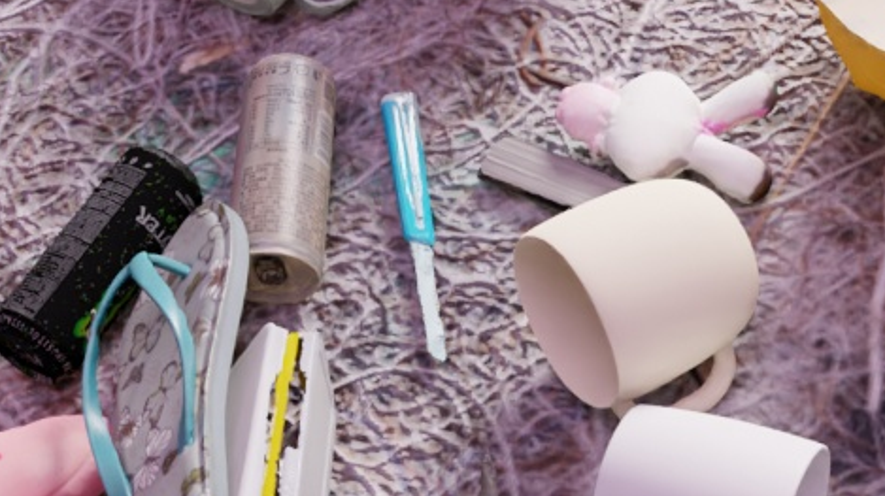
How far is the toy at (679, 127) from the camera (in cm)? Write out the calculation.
Edges: (556, 108), (770, 108)
Real size across the line of sight ≈ 11.6 cm
Size in pixels = 770 − 556 = 214 px
Focal length ≈ 1730 px
Distance = focal length × real size / size in pixels = 1730 × 11.6 / 214 = 93.8 cm
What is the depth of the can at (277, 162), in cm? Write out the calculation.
Edges: (291, 54), (272, 304)
Real size across the line of sight ≈ 13.8 cm
Size in pixels = √((291 − 272)² + (304 − 54)²) = 251 px
Distance = focal length × real size / size in pixels = 1730 × 13.8 / 251 = 95.1 cm
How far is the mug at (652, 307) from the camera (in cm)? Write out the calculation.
Edges: (535, 337), (747, 231)
Real size across the line of sight ≈ 11.6 cm
Size in pixels = √((747 − 535)² + (337 − 231)²) = 237 px
Distance = focal length × real size / size in pixels = 1730 × 11.6 / 237 = 84.7 cm
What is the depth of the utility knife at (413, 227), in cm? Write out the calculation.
Edges: (396, 91), (437, 363)
Real size across the line of sight ≈ 15.0 cm
Size in pixels = √((437 − 396)² + (363 − 91)²) = 275 px
Distance = focal length × real size / size in pixels = 1730 × 15.0 / 275 = 94.4 cm
